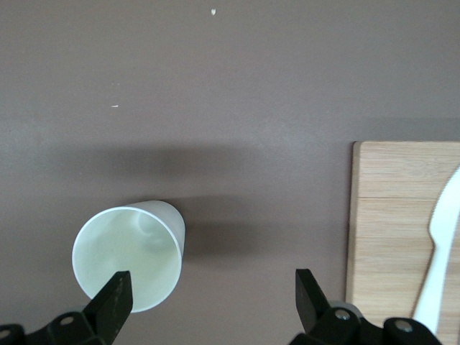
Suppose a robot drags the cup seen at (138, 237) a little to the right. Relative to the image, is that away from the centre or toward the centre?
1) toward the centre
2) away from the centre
1
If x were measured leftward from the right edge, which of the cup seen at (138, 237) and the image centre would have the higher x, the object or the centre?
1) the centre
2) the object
2
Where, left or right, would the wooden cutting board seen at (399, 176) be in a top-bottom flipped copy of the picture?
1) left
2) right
2
